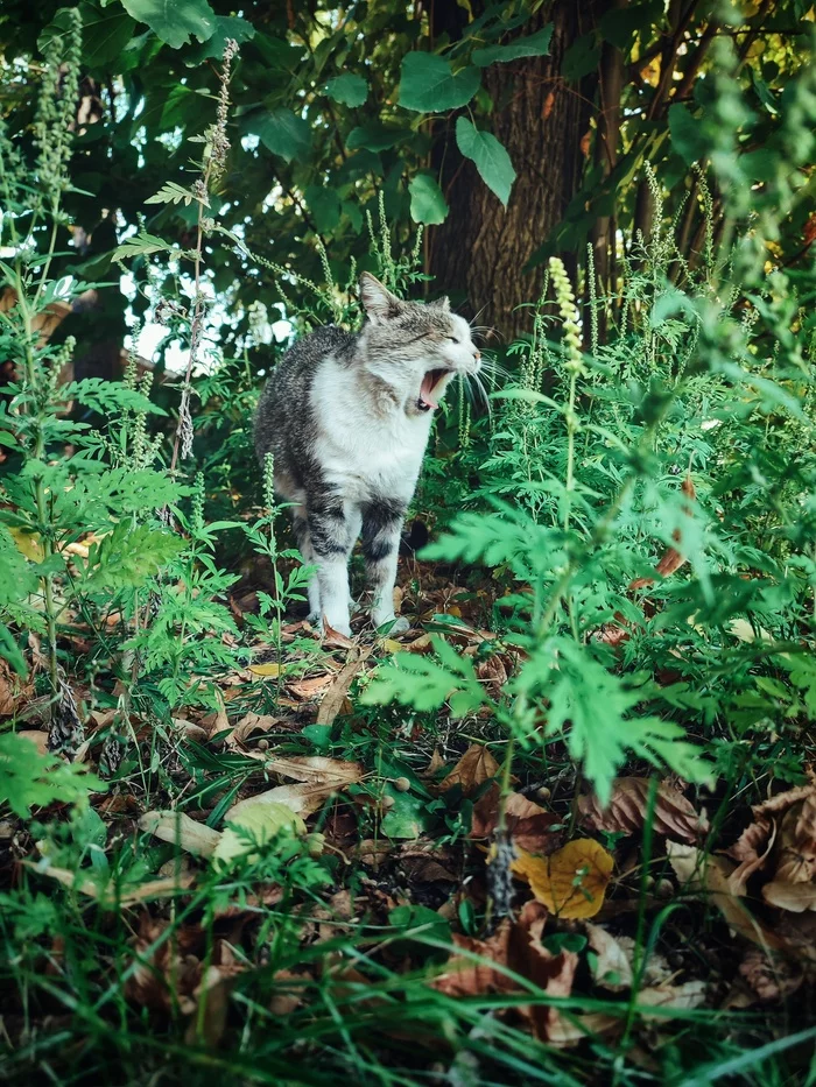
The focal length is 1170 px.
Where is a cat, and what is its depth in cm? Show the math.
Pixel: (360, 439)
Endpoints: (318, 625), (388, 293)
Span in pixels = √((388 - 318)² + (625 - 293)²) = 339 px
True span ≈ 34.4 cm
Distance from the camera = focal length · true span / span in pixels = 1170 · 34.4 / 339 = 118.7 cm
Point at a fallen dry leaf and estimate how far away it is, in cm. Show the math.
Pixel: (117, 893)
Endpoints: (22, 862), (187, 889)
Span in pixels = √((187 - 22)² + (889 - 862)²) = 167 px
True span ≈ 9.5 cm
Distance from the camera = focal length · true span / span in pixels = 1170 · 9.5 / 167 = 66.6 cm
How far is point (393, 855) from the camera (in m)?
0.741
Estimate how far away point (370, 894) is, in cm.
71.5
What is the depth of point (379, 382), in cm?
119.0
